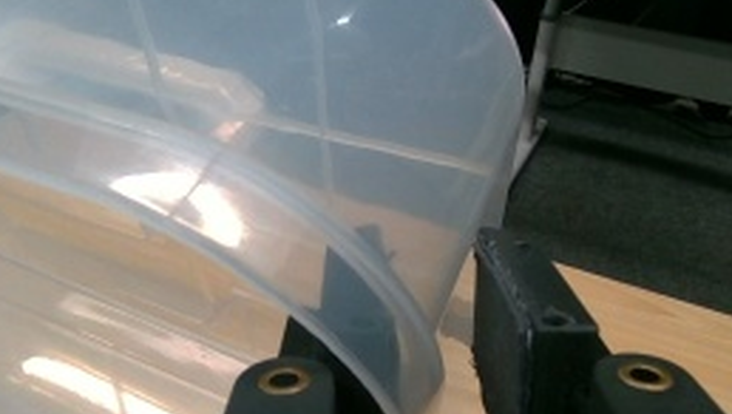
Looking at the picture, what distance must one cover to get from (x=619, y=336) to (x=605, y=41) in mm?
1287

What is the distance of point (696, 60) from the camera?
58.21 inches

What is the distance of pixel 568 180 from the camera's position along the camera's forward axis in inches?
65.18

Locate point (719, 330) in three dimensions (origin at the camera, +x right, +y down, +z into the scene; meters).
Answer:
(0.249, 0.087, 0.424)

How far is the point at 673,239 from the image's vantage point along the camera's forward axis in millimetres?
1473

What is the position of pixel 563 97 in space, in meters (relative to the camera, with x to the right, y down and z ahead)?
(0.636, -0.351, 1.991)

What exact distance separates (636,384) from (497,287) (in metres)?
0.025

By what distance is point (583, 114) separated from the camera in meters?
1.912

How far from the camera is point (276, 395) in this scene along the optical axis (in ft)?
0.218

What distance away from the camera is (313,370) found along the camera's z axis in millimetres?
71

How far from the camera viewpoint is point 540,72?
1.603 m

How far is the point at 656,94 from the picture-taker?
74.99 inches

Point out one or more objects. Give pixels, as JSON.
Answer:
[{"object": "lid", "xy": [205, 151]}]
